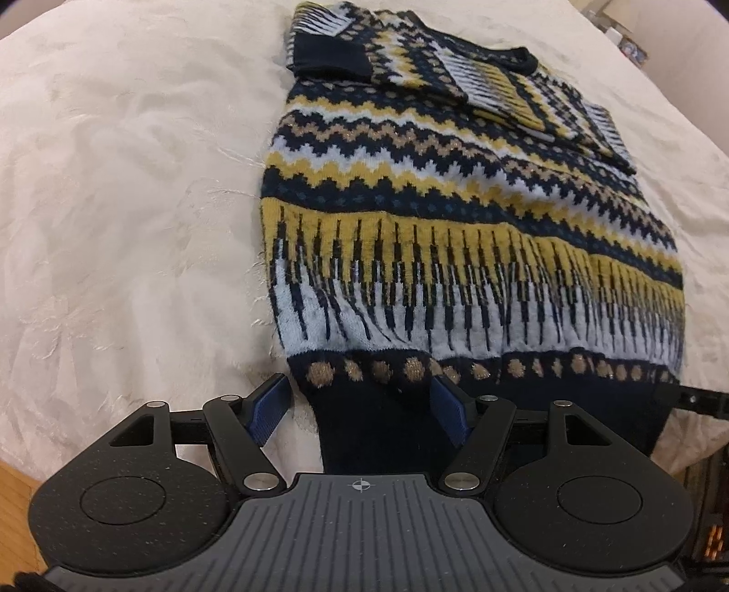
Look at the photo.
Relative to the camera, pixel x=592, y=145 sits at a depth of 0.275 m.
Depth comparison of pixel x=367, y=300 and pixel x=557, y=200: the farther is pixel x=557, y=200.
Depth-wise, of pixel x=253, y=496 and the knitted sweater at x=455, y=218, the nearer is pixel x=253, y=496.
